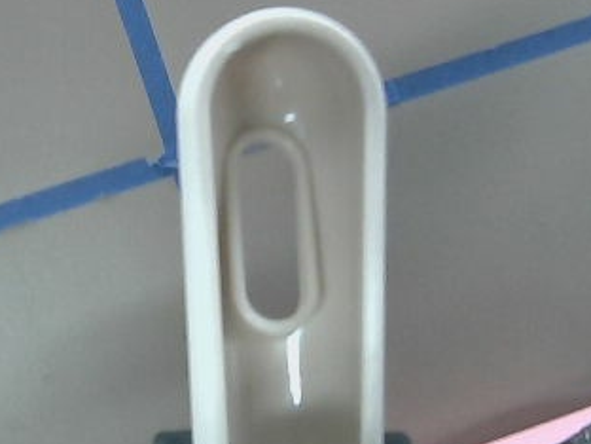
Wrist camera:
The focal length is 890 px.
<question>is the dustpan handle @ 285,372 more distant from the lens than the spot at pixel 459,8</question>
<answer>No.</answer>
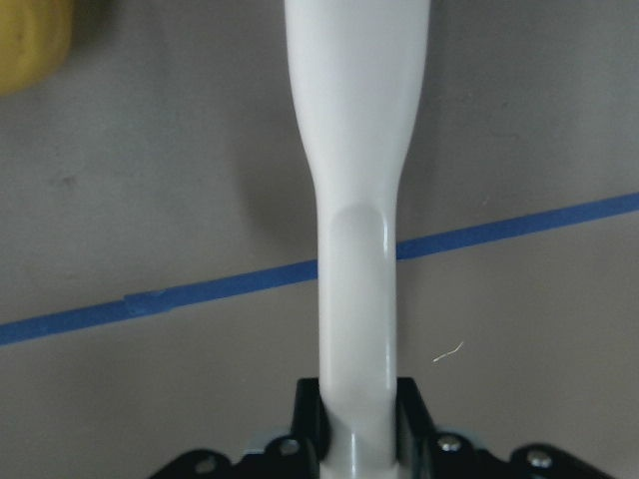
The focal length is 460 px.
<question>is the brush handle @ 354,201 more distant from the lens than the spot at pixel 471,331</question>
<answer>No.</answer>
